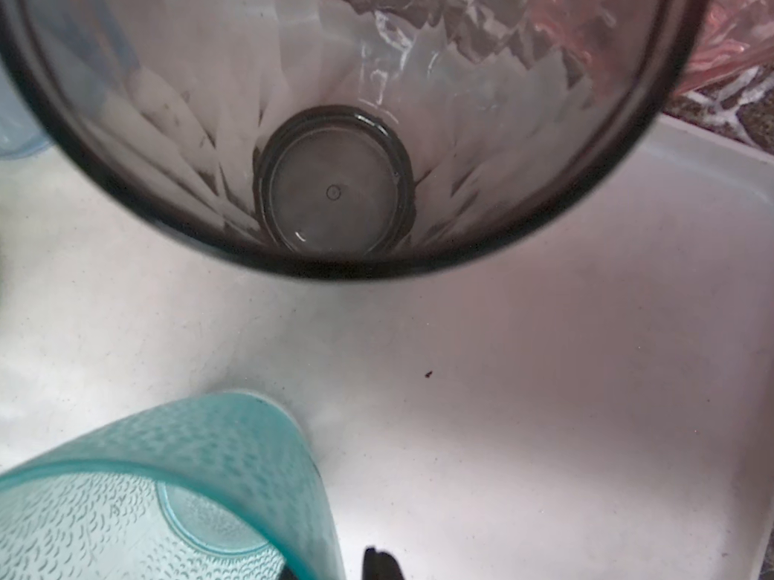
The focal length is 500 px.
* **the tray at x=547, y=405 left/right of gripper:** Right.
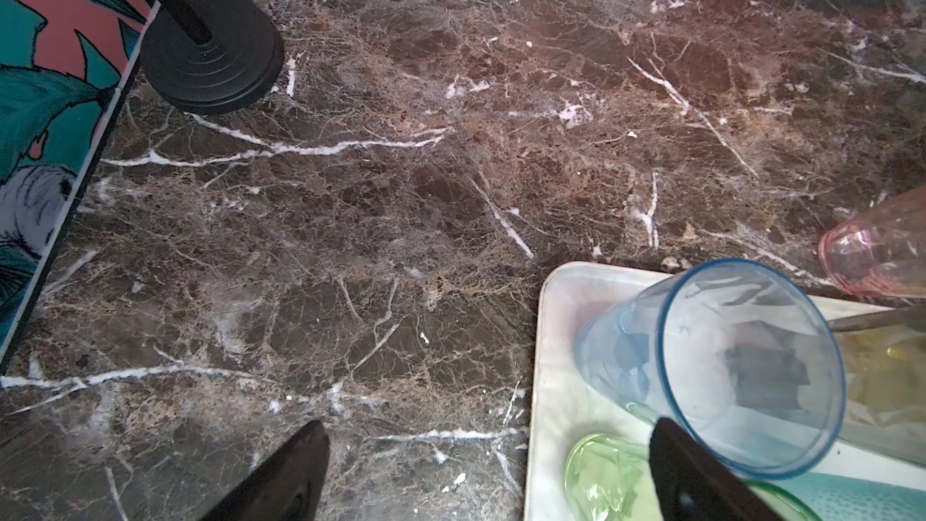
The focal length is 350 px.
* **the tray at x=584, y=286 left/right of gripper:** Right.
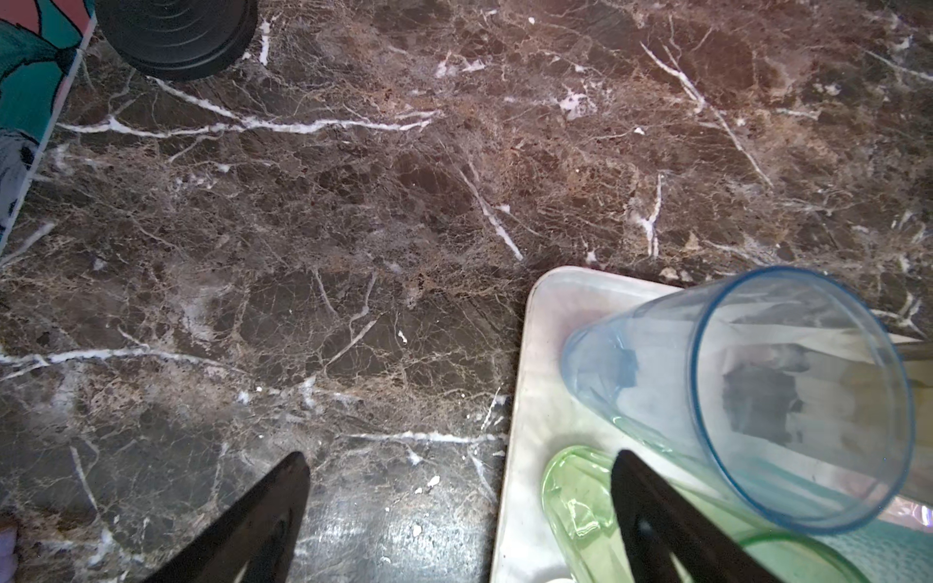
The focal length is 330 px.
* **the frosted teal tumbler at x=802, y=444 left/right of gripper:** Right.
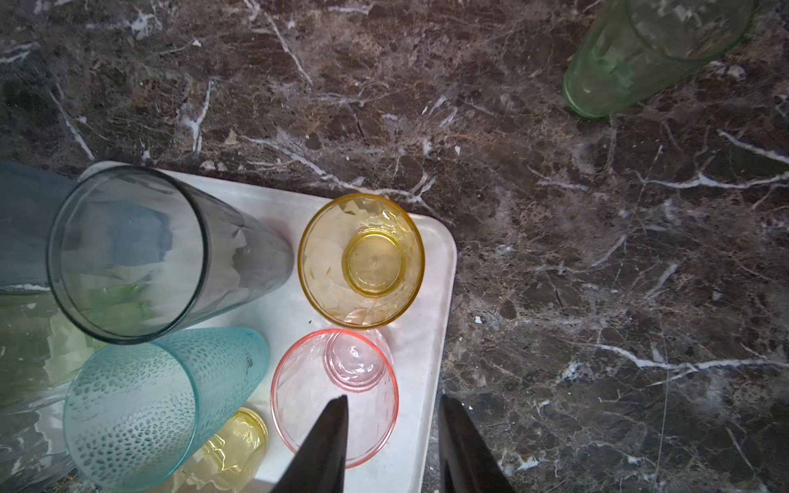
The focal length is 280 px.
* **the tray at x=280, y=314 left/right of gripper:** Left.
